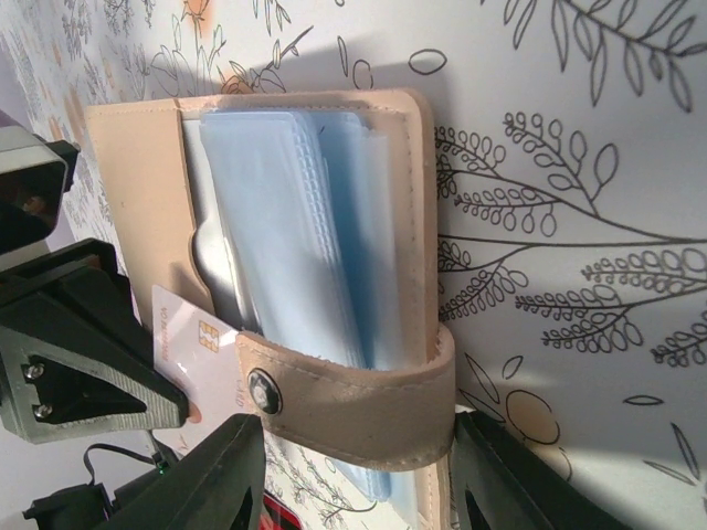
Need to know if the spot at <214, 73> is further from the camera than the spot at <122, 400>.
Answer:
No
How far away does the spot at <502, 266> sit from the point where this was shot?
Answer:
Approximately 7.6 cm
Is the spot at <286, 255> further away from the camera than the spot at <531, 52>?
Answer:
Yes
